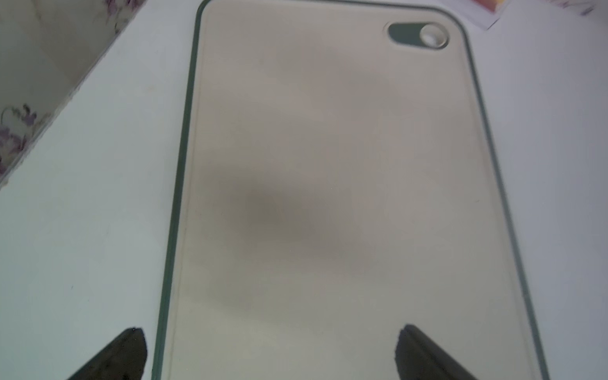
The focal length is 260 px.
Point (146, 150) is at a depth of 222 mm.
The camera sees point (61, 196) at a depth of 201 mm.
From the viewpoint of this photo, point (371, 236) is 227 mm away.
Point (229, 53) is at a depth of 263 mm.
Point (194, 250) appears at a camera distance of 198 mm.
